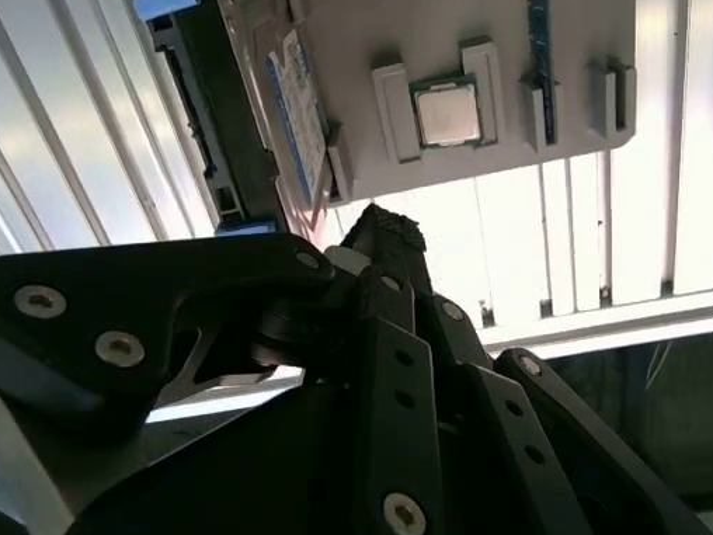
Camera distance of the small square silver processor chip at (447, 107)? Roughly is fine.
The small square silver processor chip at (447, 107) sits about 30 centimeters away.
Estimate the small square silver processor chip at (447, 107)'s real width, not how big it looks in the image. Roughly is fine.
roughly 3 centimeters
